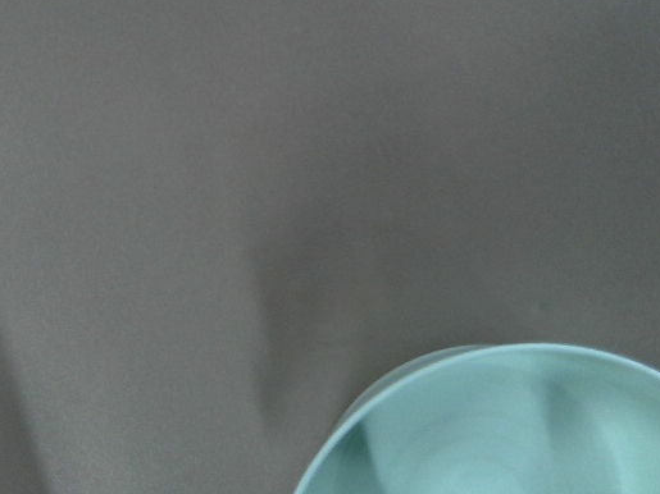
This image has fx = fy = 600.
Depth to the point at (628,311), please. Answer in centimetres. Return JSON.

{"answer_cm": 18.3}

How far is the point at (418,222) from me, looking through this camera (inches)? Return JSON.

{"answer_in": 7.0}

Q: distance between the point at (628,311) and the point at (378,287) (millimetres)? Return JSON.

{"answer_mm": 75}

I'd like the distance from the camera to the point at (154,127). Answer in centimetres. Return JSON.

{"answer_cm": 17.3}

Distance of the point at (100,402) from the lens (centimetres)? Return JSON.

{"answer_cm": 17.9}

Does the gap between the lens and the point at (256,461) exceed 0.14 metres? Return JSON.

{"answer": true}

